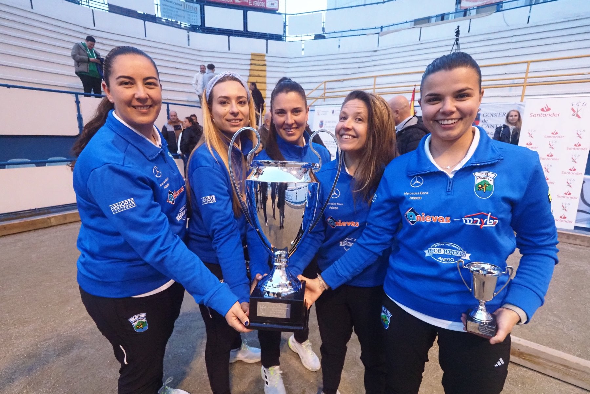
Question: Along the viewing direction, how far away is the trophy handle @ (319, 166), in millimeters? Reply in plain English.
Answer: The range from the camera to the trophy handle @ (319, 166) is 1073 millimeters.

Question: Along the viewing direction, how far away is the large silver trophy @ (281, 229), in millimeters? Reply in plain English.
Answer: The range from the camera to the large silver trophy @ (281, 229) is 1001 millimeters.

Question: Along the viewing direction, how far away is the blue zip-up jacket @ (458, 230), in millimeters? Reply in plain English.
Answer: The range from the camera to the blue zip-up jacket @ (458, 230) is 864 millimeters.

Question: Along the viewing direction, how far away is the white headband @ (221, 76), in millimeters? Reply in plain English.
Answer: The range from the camera to the white headband @ (221, 76) is 1137 millimeters.

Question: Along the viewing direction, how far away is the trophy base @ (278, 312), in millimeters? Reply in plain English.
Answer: The range from the camera to the trophy base @ (278, 312) is 904 millimeters.

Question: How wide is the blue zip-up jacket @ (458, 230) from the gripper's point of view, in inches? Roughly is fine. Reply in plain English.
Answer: The true width of the blue zip-up jacket @ (458, 230) is 24 inches.

